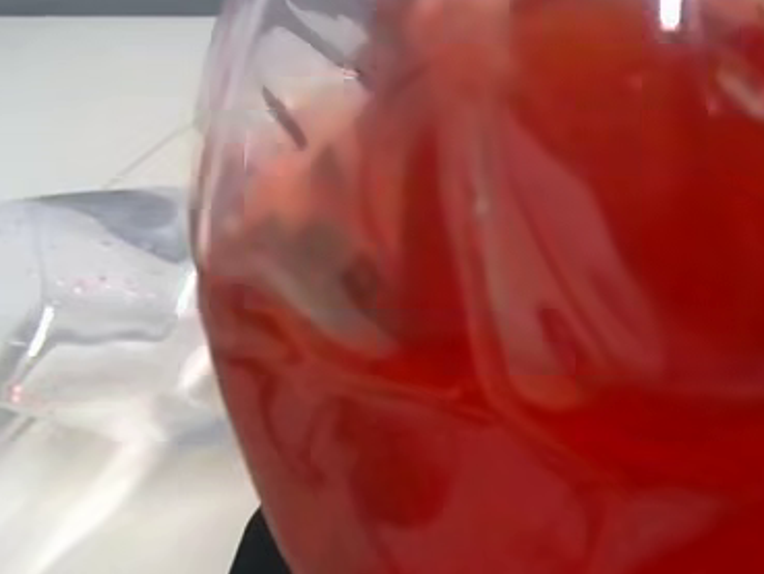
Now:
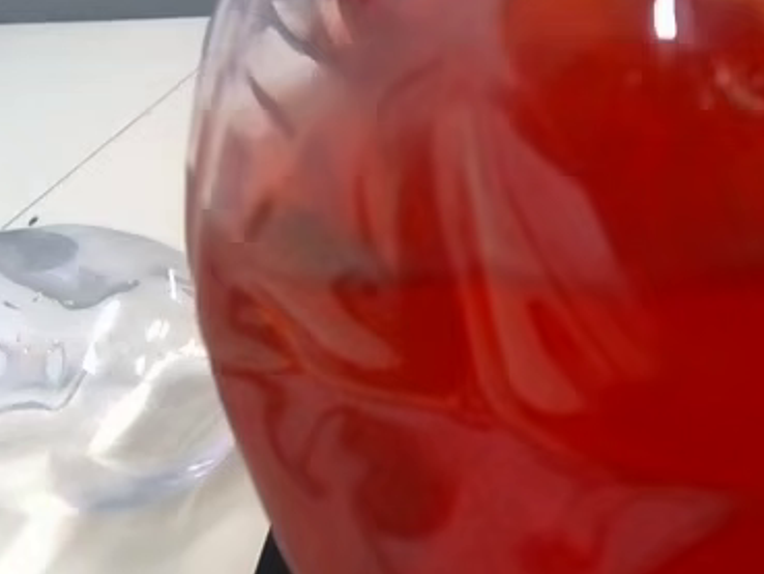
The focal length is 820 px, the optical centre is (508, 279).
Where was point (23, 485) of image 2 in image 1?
[120, 414]
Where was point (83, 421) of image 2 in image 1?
[174, 362]
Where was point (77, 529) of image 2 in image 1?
[163, 458]
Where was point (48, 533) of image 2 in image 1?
[137, 460]
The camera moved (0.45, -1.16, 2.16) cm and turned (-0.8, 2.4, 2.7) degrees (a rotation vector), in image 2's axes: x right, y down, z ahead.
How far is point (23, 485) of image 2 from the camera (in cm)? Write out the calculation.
In image 1: (120, 414)
Lens distortion: small
Corrected for the turn = (120, 414) rotated by (0.8, -2.4, -2.7) degrees = (85, 424)
Shift in x = 85 - 23 = 62 px
Pixels from centre = 85 - 508 = -423 px
Depth = (focal length * move right - pixels from centre * move ahead) / shift = (820 * 0.45 - (-423) * 2.16) / 62 = (369 - (-913.68)) / 62 = 1282.68 / 62 = 20.7 cm
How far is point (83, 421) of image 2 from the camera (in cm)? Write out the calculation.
In image 1: (174, 362)
Lens distortion: small
Corrected for the turn = (174, 362) rotated by (0.8, -2.4, -2.7) degrees = (138, 369)
Shift in x = 138 - 83 = 55 px
Pixels from centre = 138 - 508 = -370 px
Depth = (focal length * move right - pixels from centre * move ahead) / shift = (820 * 0.45 - (-370) * 2.16) / 55 = (369 - (-799.2)) / 55 = 1168.2 / 55 = 21.2 cm
